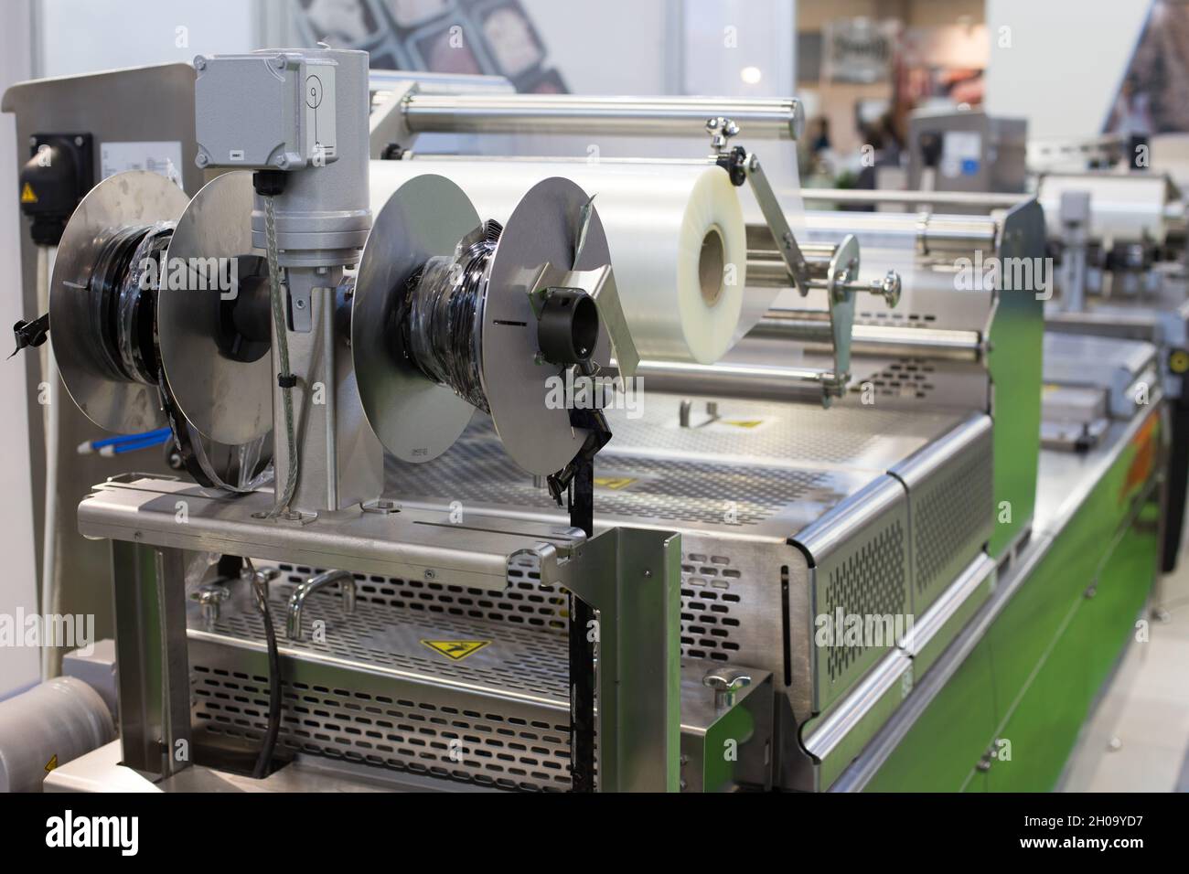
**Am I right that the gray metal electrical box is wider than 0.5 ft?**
nope

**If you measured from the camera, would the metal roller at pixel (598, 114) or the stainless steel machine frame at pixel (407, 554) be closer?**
the stainless steel machine frame

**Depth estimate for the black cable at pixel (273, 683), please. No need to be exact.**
6 ft

